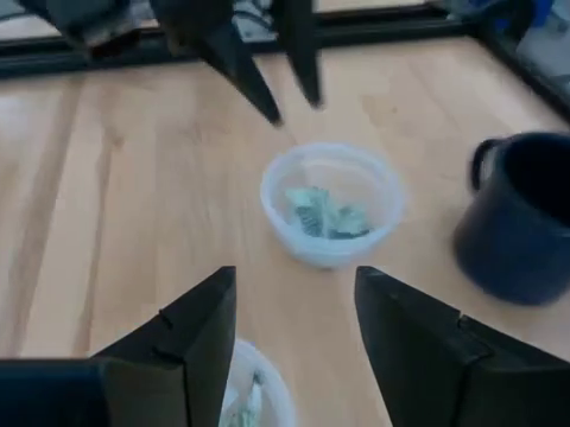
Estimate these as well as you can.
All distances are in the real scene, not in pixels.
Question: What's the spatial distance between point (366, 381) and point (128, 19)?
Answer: 25.6 centimetres

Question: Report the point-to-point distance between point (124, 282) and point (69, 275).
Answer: 4.5 centimetres

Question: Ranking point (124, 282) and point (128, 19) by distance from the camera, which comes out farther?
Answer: point (124, 282)

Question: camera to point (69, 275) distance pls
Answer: 29.0 centimetres

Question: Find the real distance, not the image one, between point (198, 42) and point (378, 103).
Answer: 29.5 centimetres

